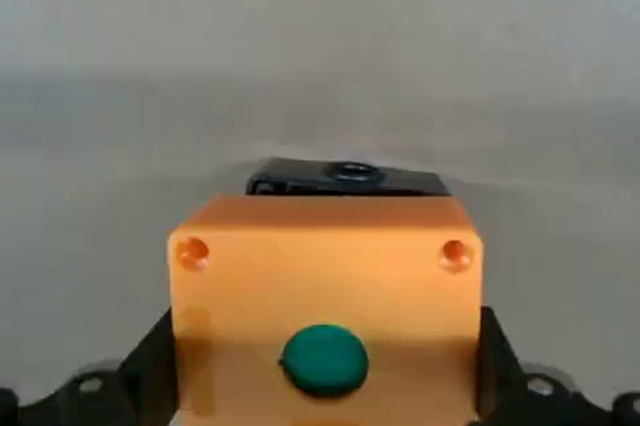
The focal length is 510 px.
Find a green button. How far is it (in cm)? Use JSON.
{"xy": [323, 360], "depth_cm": 12.4}
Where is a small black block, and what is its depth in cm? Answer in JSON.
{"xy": [348, 178], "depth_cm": 18.4}
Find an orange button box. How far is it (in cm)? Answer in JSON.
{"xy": [323, 271], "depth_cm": 12.2}
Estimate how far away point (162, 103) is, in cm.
19.3
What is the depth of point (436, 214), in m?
0.135
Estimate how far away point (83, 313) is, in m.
0.208
